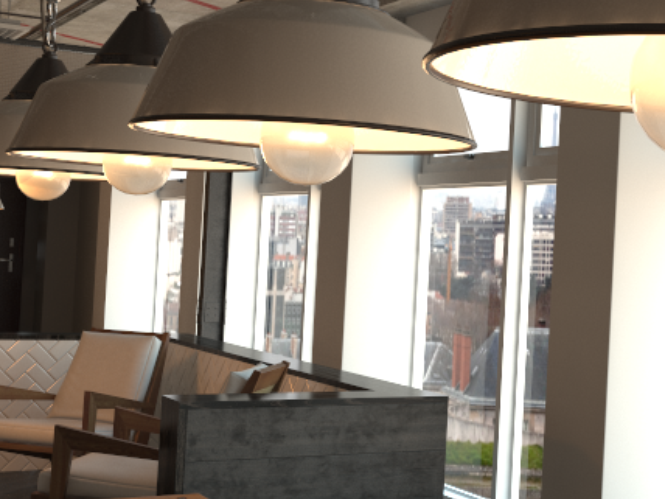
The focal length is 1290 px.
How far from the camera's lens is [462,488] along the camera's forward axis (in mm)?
7388

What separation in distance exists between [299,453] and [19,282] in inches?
455

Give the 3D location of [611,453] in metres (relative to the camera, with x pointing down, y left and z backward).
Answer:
(0.84, -1.15, -5.22)

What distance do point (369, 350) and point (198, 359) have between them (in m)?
1.02

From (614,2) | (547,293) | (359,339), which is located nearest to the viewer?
(614,2)

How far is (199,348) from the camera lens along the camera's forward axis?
7.99 m

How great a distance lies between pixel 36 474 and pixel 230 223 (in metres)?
2.88

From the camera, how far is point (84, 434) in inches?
227

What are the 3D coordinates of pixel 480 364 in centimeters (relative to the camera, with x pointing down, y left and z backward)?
(65, -84, -725)

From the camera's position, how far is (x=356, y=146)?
157 cm

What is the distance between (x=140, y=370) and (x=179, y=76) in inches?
255

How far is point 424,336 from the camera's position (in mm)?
7899

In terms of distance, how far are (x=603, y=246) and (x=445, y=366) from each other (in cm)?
252

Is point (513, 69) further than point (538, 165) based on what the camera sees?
No

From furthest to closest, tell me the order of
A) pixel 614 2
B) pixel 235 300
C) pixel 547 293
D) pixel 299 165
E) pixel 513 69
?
pixel 235 300, pixel 547 293, pixel 299 165, pixel 513 69, pixel 614 2

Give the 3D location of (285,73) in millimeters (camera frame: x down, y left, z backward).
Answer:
(-165, 41, -1240)

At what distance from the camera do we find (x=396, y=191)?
7912 millimetres

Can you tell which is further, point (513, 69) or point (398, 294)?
point (398, 294)

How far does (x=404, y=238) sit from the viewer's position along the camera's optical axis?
26.0ft

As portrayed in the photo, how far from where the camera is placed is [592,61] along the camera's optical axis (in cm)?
95

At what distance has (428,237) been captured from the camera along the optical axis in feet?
26.0

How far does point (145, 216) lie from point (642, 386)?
8.41 m
